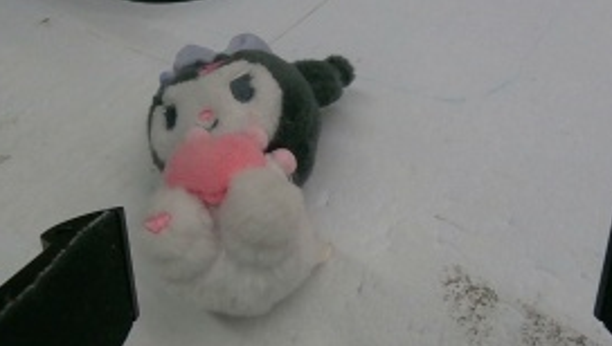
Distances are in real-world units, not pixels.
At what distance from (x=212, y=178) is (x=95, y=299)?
0.06 m

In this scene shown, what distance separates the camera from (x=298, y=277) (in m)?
0.15

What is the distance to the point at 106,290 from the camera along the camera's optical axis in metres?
0.08

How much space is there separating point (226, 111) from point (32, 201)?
4.42 inches

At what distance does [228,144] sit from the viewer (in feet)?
0.48

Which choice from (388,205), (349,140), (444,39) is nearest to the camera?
(388,205)

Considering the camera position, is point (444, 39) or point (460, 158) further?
point (444, 39)

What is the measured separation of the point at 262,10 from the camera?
1.036ft

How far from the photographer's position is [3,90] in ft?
0.94

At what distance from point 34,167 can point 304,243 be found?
0.517ft

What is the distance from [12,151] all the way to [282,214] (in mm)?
179

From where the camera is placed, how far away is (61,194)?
8.52 inches

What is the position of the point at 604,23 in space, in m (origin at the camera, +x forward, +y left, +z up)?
(0.261, -0.158, 0.079)

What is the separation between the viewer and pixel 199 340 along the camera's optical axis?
160 mm

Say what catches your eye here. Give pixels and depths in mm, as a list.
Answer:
- plush toy (235, 176): 138 mm

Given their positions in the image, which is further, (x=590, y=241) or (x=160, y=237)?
(x=590, y=241)

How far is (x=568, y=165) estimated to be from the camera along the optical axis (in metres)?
0.20

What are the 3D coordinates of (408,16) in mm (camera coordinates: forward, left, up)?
(289, -59, 90)
